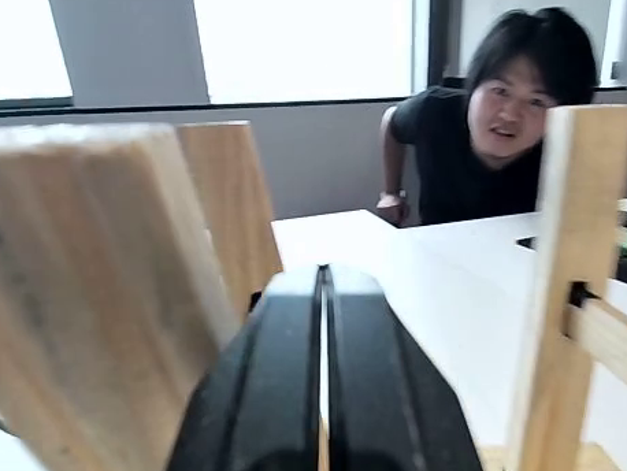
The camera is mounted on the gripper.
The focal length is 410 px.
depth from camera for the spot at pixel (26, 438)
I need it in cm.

8

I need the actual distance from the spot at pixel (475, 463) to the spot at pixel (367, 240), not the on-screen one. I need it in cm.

69

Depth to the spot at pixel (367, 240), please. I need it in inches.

29

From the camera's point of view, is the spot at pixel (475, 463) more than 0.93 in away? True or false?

true

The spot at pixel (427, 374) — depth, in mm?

65

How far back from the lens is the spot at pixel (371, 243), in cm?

72

